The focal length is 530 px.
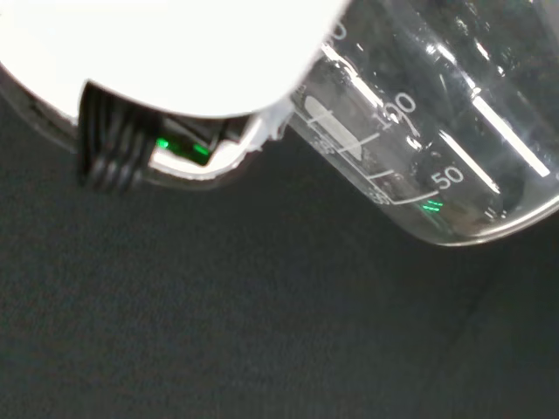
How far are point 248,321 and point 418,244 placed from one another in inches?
4.56

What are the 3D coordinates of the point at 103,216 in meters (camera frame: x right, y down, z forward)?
(-0.087, 0.003, 0.261)

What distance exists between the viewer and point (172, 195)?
0.888 feet

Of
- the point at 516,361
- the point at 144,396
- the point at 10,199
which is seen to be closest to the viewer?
the point at 10,199

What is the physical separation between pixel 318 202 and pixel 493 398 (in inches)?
8.06

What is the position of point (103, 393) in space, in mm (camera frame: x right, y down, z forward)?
(-92, 95, 278)

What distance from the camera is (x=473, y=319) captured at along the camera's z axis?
1.179ft

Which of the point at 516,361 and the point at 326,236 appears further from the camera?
the point at 516,361

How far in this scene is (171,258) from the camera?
27.7cm

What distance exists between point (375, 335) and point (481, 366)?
3.63 inches

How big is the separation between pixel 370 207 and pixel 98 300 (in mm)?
158

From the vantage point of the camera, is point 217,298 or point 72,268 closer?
point 72,268

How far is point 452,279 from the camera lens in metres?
0.346

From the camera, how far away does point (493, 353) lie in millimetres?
372

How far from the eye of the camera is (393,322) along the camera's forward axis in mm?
336

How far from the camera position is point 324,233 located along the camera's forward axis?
0.306 metres

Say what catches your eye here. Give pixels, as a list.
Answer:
- held beaker (419, 130)

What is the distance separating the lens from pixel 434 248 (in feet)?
1.103
